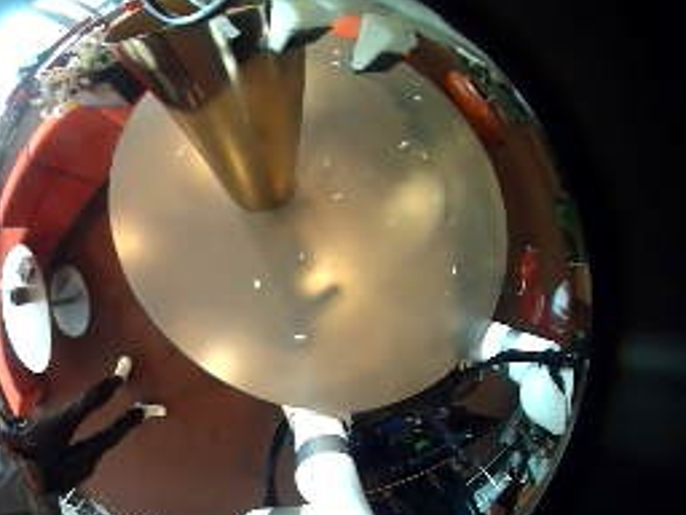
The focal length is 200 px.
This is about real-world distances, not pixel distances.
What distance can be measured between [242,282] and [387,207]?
26.9 cm

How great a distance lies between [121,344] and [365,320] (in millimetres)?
1547

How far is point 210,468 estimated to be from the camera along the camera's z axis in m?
0.74

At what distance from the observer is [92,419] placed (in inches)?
14.11

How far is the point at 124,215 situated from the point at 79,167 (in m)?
1.12

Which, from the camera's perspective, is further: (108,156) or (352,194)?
(108,156)

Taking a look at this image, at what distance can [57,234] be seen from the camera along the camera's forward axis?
43.8 cm

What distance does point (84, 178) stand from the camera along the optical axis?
0.52 m

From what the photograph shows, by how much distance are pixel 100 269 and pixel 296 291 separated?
5.055 feet

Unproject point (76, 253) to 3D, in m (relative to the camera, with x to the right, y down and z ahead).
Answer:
(-1.856, -0.212, 0.599)

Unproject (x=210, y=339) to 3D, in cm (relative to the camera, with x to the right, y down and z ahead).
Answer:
(-20.4, 13.0, 25.4)

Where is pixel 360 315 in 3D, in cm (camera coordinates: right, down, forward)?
(3.1, 9.0, 33.5)

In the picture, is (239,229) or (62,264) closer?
(239,229)

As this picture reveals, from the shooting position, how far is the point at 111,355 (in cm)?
61.4

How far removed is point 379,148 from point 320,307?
0.983 ft

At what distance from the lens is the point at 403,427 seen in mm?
412

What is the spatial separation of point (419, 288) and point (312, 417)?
295mm

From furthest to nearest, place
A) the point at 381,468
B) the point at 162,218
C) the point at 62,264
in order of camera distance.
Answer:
the point at 62,264 → the point at 381,468 → the point at 162,218

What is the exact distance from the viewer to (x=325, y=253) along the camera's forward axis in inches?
12.81

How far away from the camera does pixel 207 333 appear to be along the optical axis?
254 millimetres

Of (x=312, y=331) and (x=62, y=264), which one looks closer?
(x=312, y=331)

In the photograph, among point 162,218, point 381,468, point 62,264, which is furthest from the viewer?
point 62,264

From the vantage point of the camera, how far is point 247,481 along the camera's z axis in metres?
0.84
